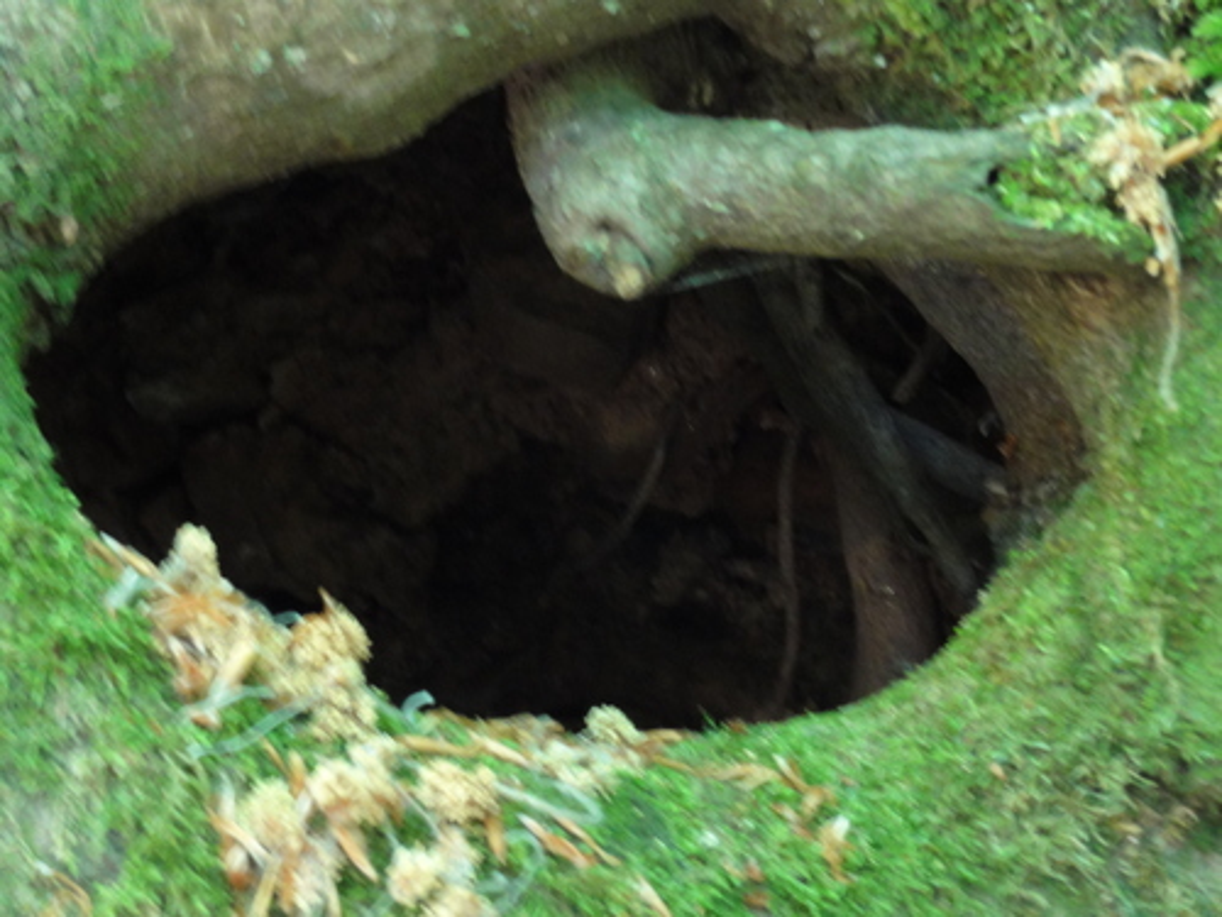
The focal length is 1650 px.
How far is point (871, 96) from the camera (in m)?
0.490
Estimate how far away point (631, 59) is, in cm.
49.2
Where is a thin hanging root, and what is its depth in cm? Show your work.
Position in the image: (788, 570)
Opposite edges: (778, 715), (790, 431)
Size in pixels = sqrt((790 - 778)^2 + (715 - 431)^2) = 284 px
Physical size: about 12.8 cm
Distance = focal length * physical size / size in pixels = 1650 * 12.8 / 284 = 74.4 cm
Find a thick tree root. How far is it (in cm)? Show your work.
Position in the image: (749, 184)
Opposite edges: (519, 160), (1110, 262)
Size in pixels = sqrt((1110 - 519)^2 + (262 - 160)^2) = 600 px
Physical size: about 17.2 cm
Distance = focal length * physical size / size in pixels = 1650 * 17.2 / 600 = 47.3 cm
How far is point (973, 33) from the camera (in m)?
0.470
